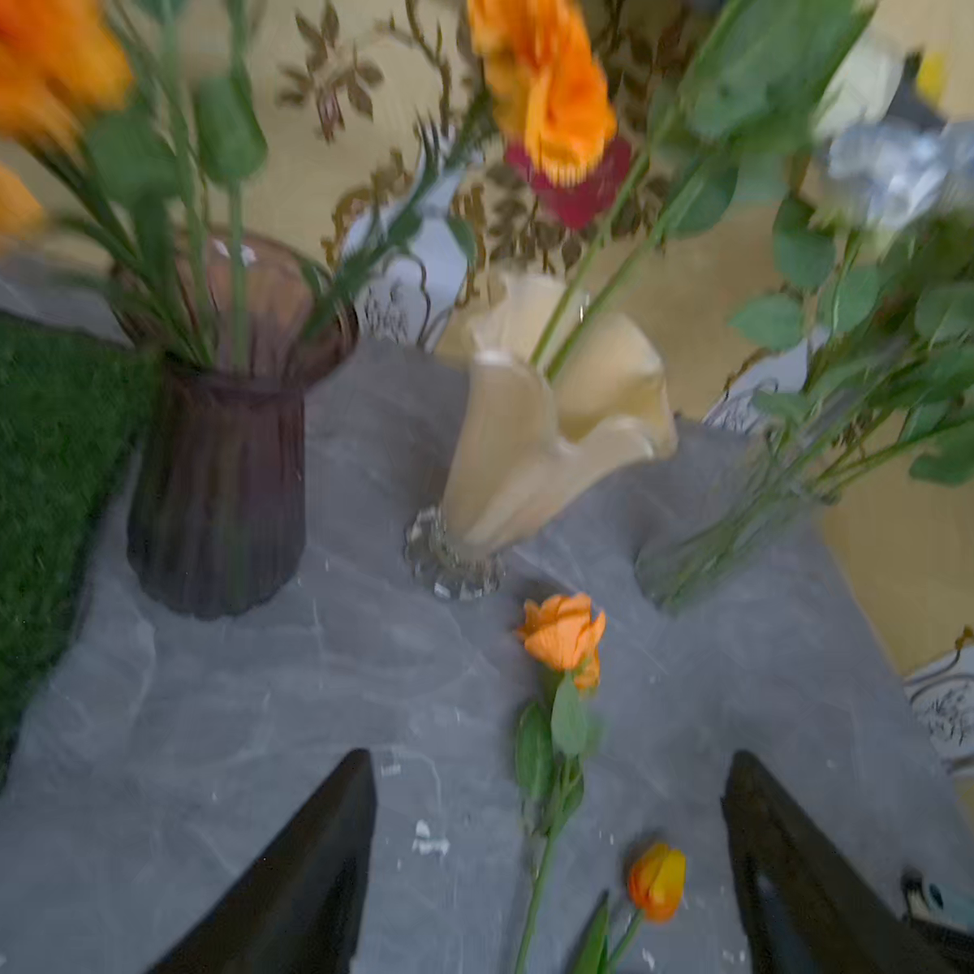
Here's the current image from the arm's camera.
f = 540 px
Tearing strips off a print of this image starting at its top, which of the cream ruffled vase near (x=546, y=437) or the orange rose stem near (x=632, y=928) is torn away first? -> the cream ruffled vase
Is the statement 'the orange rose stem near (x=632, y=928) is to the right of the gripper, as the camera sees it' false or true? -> true
